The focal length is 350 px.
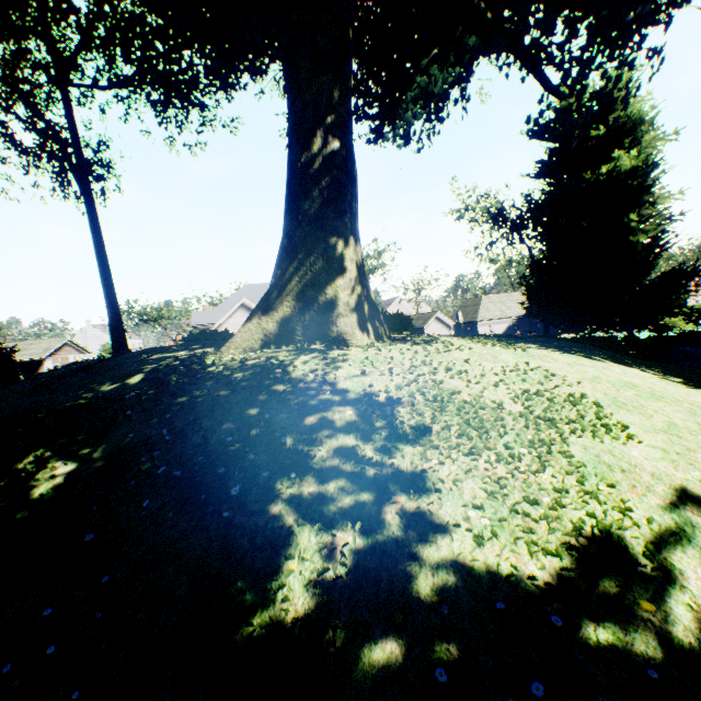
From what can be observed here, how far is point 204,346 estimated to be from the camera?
10.3 m

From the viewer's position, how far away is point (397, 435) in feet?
16.4

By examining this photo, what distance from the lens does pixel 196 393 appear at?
6.84m

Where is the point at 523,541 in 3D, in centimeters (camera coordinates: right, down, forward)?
(170, 188, 345)

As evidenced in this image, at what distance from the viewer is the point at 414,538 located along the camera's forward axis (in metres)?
3.59

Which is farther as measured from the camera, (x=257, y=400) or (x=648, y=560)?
(x=257, y=400)

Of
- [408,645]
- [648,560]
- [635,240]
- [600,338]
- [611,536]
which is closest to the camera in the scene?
[408,645]

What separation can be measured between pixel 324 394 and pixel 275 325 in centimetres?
325

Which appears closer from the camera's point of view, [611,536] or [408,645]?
[408,645]

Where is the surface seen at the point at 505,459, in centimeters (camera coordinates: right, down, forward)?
(191, 134, 432)

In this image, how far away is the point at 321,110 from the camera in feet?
27.6

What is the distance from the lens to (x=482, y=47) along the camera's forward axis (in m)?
12.6

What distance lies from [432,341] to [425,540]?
6.24m

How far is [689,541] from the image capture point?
3221 mm

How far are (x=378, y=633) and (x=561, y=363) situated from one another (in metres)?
7.32

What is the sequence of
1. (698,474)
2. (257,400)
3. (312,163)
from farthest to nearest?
(312,163), (257,400), (698,474)

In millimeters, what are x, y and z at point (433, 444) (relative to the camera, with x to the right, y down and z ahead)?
(1135, 1285, 4809)

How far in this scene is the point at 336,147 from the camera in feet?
27.9

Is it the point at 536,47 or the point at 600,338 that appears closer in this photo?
the point at 536,47

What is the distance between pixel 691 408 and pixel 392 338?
6.28 meters

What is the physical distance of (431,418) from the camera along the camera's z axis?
5.38 m

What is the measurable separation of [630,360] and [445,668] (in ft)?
35.8

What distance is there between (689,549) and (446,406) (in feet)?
9.82
